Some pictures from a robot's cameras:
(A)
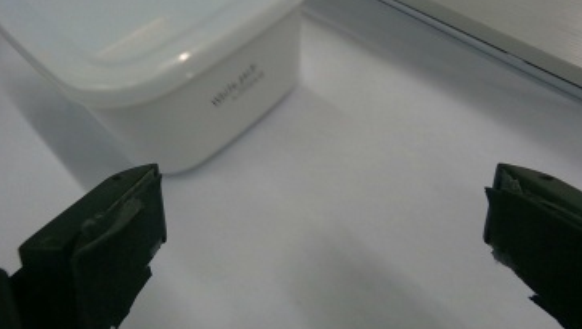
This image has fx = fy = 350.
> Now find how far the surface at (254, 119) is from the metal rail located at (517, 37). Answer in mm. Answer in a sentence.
I get 152 millimeters.
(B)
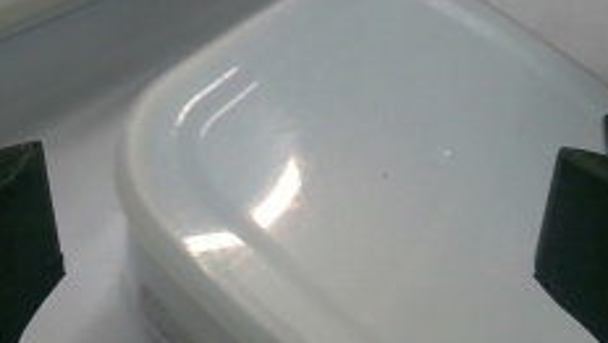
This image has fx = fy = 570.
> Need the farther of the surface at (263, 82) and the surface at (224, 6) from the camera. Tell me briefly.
Looks like the surface at (224, 6).
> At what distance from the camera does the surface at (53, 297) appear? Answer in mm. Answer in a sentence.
The depth is 150 millimeters.
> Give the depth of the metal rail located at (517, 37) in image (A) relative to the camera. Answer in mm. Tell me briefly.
Looks like 189 millimeters.
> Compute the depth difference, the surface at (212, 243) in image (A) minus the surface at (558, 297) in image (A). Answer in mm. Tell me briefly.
81 millimeters more distance.
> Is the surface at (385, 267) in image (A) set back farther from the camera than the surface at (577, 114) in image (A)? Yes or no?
No.
